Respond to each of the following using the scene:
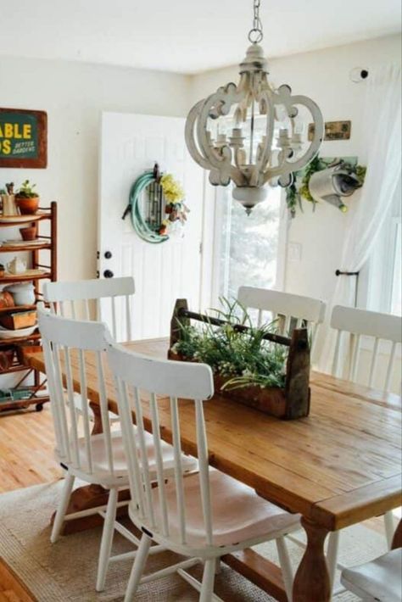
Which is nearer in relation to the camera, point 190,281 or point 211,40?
point 211,40

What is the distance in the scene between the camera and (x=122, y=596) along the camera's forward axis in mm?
2568

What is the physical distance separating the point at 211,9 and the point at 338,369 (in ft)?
6.55

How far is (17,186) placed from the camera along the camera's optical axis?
4793 millimetres

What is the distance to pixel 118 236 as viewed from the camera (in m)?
5.06

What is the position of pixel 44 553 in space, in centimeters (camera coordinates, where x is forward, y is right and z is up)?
(286, -65, -105)

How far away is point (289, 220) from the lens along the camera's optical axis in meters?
4.66

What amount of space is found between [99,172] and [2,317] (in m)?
1.25

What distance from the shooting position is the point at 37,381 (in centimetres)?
477

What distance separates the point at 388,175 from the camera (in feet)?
12.7

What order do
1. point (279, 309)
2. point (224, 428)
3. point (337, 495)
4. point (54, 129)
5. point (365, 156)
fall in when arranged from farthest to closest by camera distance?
point (54, 129) → point (365, 156) → point (279, 309) → point (224, 428) → point (337, 495)

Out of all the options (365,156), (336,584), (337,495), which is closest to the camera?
(337,495)

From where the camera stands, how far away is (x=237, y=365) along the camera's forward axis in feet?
7.92

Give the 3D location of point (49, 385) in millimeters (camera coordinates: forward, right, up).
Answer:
(2568, -565, -315)

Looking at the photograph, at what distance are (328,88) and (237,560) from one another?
295cm

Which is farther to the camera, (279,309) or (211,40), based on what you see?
(211,40)

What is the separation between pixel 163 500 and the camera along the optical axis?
200 centimetres

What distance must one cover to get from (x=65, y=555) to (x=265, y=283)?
2687mm

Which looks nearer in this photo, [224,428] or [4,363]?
[224,428]

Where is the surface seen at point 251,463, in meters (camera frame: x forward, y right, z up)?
(1.89, 0.14, -0.45)

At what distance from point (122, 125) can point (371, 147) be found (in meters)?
1.87

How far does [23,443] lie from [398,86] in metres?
2.96

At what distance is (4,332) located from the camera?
448 centimetres
